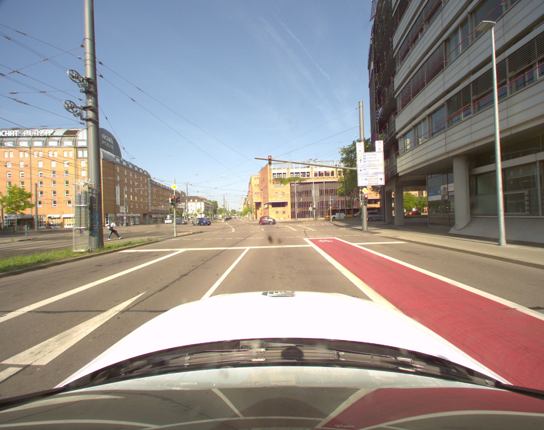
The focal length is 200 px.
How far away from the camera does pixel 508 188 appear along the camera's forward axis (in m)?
11.0

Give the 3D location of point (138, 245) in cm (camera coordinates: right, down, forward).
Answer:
(-704, 160, 1045)

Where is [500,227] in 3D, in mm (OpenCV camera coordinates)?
(8762, 535, 7922)

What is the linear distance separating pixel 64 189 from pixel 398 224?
80718 mm

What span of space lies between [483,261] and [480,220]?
228 inches

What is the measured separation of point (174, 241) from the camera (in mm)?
12572

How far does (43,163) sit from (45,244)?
217ft

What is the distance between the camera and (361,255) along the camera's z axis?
737 centimetres

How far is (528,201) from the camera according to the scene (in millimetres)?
8471

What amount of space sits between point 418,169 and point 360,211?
2548cm

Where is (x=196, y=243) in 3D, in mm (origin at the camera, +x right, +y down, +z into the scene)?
(-4516, 1644, 11605)

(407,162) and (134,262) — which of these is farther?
(407,162)

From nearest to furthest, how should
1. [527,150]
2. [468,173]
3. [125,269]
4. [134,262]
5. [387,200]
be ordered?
1. [125,269]
2. [134,262]
3. [527,150]
4. [468,173]
5. [387,200]

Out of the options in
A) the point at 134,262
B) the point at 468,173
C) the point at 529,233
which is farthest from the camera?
the point at 468,173

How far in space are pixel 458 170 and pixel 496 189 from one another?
1866mm

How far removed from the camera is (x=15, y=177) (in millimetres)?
56678

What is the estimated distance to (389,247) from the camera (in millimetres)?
9139

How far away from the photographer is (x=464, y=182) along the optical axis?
10.7 metres

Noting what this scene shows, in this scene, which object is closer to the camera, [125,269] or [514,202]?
[125,269]

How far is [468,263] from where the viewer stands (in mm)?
5953

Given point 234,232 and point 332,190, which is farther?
point 332,190

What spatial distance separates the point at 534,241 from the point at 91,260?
16060mm

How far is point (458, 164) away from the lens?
35.6ft
